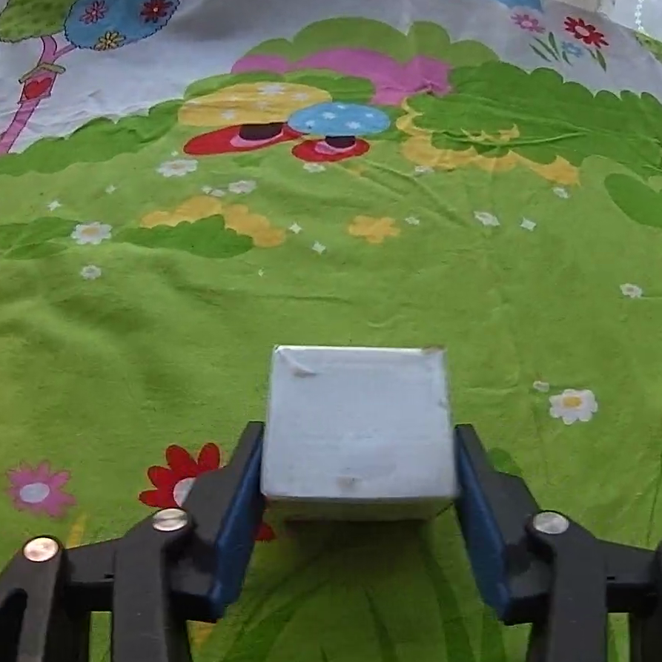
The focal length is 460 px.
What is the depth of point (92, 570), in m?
0.063
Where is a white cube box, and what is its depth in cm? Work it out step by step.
Position in the image: (359, 422)
Edge pixels: (265, 431), (453, 435)
Apparent span = sqrt((453 - 265)^2 + (435 - 431)^2) = 188 px
Real span: about 4.3 cm
Depth = focal length * real span / apparent span = 460 * 4.3 / 188 = 10.5 cm
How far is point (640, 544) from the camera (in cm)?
12.0
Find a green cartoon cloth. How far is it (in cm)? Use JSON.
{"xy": [50, 245], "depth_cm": 17.0}
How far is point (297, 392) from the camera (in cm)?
10.6
